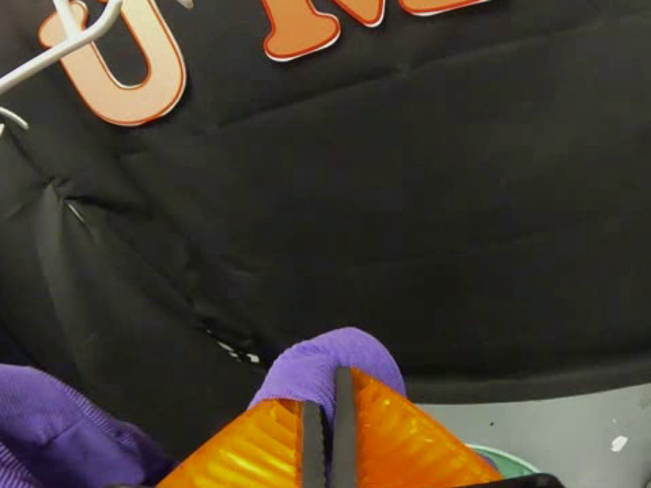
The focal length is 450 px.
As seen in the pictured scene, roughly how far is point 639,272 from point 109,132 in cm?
114.5

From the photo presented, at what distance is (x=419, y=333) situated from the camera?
0.99 meters

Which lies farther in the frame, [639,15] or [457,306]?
[457,306]

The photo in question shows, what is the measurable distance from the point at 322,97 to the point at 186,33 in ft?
0.86

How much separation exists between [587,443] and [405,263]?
2.641 feet

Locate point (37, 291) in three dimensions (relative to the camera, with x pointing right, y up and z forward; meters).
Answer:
(-0.683, -0.154, 0.876)

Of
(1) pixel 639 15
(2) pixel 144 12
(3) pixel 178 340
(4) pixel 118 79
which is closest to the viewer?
(1) pixel 639 15

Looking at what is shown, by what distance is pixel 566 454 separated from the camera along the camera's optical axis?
2.960 ft

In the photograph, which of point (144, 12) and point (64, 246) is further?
point (64, 246)

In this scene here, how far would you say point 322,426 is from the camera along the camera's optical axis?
113 mm

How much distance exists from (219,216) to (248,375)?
595 millimetres

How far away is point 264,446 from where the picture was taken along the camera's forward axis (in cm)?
10.3

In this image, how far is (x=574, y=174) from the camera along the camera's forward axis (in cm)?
63.2

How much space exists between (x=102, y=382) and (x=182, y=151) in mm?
780

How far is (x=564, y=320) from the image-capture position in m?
0.87

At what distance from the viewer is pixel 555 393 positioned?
105.4 centimetres

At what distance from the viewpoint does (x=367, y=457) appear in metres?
0.10

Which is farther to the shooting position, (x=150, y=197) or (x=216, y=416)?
(x=216, y=416)

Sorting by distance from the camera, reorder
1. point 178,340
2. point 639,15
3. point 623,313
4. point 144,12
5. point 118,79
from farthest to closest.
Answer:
point 178,340
point 623,313
point 118,79
point 144,12
point 639,15

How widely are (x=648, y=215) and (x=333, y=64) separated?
0.64 m

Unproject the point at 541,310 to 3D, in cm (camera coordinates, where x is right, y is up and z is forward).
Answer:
(46.7, -17.8, 86.1)

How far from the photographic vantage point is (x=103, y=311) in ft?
3.06

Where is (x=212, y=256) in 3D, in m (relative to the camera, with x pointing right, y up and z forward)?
(-0.253, -0.035, 0.962)
